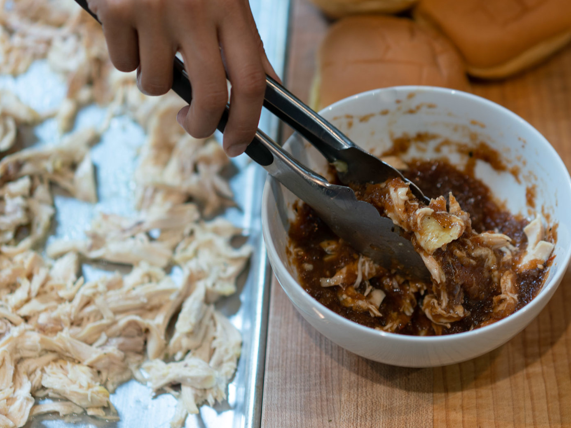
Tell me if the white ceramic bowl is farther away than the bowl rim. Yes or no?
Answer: Yes
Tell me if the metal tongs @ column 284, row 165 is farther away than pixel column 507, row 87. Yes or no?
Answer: No
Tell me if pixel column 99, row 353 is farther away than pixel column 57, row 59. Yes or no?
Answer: No
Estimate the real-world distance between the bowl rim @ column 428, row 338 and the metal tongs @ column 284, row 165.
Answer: 10.7 cm
